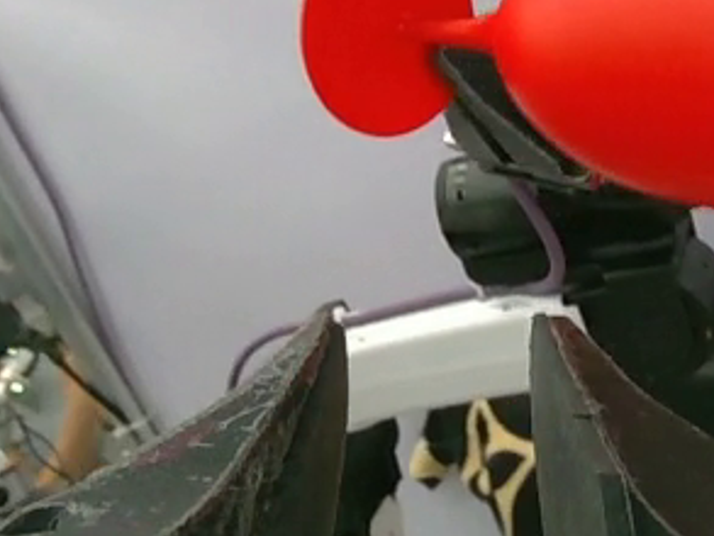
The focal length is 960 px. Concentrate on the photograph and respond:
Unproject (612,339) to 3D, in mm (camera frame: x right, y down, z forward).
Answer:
(131, 37, 480)

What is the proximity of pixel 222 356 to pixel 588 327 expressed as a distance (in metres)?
0.583

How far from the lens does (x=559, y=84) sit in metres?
0.222

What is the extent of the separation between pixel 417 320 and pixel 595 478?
0.455 metres

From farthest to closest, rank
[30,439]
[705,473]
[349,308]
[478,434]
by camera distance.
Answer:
[30,439] > [349,308] > [478,434] > [705,473]

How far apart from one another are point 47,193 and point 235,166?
20.2 cm

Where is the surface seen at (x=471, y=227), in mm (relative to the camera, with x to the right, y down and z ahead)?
(60, -21, 493)

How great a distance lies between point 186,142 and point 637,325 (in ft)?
1.902

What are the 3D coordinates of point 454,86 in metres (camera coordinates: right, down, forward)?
(0.035, -0.064, 0.334)

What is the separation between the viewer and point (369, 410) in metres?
0.575

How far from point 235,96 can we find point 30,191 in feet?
0.780

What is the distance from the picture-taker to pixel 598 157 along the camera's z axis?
225 millimetres

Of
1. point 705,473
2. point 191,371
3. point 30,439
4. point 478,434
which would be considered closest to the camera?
point 705,473

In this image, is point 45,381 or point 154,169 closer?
point 154,169

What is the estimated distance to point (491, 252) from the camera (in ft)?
1.650

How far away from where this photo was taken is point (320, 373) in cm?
11.9

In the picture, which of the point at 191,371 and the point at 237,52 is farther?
the point at 191,371

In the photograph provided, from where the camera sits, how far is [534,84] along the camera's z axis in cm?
23.4

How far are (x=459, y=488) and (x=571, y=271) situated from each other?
0.576 meters

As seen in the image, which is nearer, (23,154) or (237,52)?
(237,52)

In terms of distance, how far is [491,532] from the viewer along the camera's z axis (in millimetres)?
1018

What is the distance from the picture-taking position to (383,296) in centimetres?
94.1

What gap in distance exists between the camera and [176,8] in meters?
0.901
